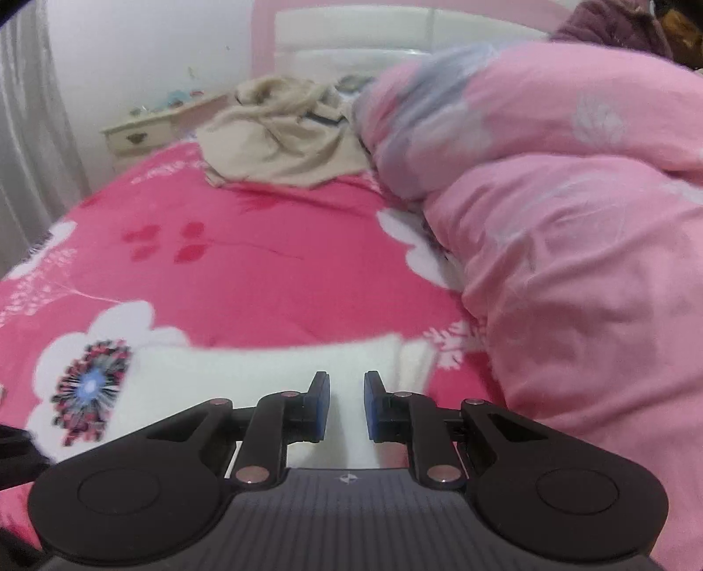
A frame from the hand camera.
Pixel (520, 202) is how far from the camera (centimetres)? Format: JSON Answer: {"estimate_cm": 18.1}
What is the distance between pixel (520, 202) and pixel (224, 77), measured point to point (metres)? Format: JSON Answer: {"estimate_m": 1.579}
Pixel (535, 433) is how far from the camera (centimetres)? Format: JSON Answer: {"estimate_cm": 6.6}
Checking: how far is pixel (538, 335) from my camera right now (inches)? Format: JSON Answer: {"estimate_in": 6.3}
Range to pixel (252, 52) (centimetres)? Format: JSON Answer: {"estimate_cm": 106.0}
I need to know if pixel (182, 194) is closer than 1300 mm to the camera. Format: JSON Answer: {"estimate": true}
